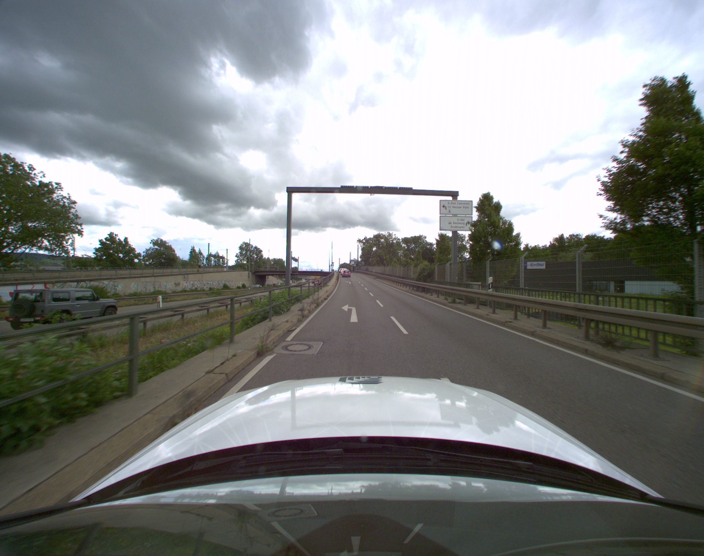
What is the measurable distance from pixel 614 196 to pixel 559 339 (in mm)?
3334

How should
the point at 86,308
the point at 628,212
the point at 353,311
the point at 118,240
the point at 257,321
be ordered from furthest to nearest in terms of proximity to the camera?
the point at 118,240, the point at 86,308, the point at 353,311, the point at 257,321, the point at 628,212

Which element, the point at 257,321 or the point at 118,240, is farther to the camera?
the point at 118,240

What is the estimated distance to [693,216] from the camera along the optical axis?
4.73 meters

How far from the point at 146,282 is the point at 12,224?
1564cm

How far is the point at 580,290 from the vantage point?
23.9 feet

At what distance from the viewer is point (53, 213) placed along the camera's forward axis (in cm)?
3522

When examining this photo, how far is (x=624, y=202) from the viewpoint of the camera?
17.9 ft

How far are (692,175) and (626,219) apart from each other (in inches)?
55.0

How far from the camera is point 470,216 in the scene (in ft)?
54.8

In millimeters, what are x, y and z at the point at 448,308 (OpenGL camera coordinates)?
(4286, -1475, -12286)

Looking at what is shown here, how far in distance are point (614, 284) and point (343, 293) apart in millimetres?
16154

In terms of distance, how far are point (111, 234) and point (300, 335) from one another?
63.9 meters

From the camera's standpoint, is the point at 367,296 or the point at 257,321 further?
the point at 367,296

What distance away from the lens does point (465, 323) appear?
8.56 metres

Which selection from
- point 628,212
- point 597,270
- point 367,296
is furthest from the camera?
point 367,296

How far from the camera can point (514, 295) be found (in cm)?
855

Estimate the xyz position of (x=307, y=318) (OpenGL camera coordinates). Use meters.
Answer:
(-1.76, -1.49, -9.42)

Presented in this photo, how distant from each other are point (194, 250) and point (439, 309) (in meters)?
86.3

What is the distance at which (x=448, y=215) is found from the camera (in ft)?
57.4

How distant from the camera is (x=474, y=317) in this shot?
9683mm

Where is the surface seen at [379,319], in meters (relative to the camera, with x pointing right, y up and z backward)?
(0.78, -1.50, -9.33)

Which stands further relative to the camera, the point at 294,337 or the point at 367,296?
the point at 367,296
